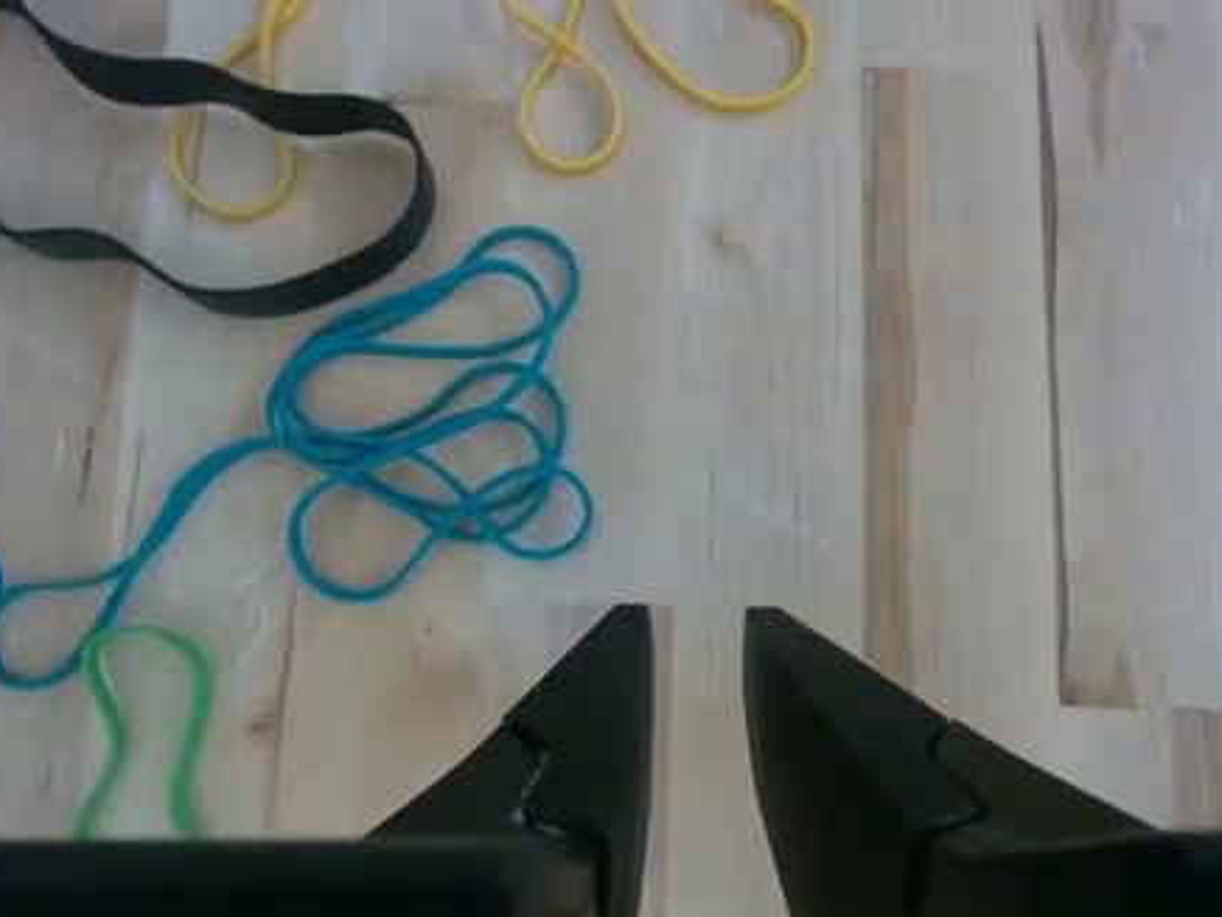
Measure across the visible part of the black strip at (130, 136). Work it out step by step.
Actual span ~ 5.2 cm
Endpoints: (96, 260), (151, 60)
Span in the image = sqrt((151 - 96)**2 + (260 - 60)**2) = 207 px
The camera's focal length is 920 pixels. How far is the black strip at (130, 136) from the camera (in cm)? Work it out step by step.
Depth = focal length * actual span / span in the image = 920 * 5.2 / 207 = 23.1 cm
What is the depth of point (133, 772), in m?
0.205
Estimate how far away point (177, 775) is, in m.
0.205
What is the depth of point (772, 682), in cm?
9.0
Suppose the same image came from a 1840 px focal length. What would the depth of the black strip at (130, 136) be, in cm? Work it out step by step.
Depth = focal length * actual span / span in the image = 1840 * 5.2 / 207 = 46.2 cm
